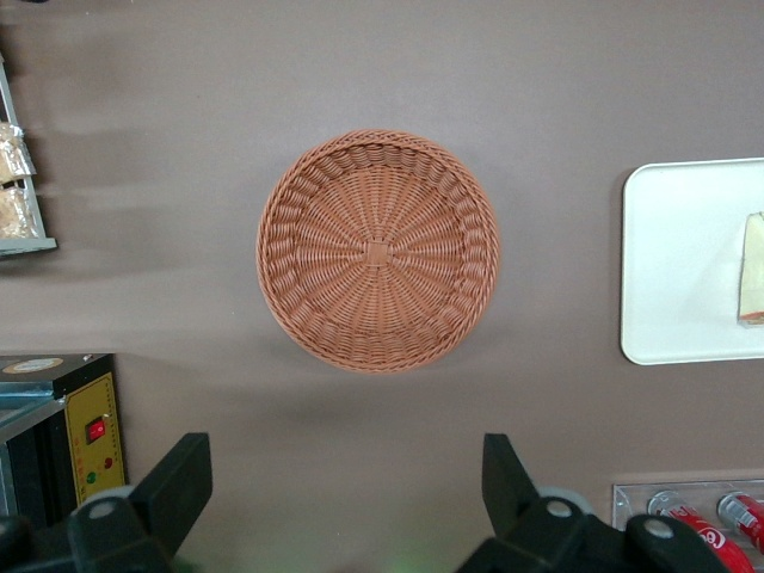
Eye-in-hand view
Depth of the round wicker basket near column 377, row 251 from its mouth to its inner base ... 4.8 centimetres
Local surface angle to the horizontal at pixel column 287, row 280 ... 49 degrees
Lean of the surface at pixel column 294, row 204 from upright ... 38 degrees
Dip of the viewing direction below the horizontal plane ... 82 degrees
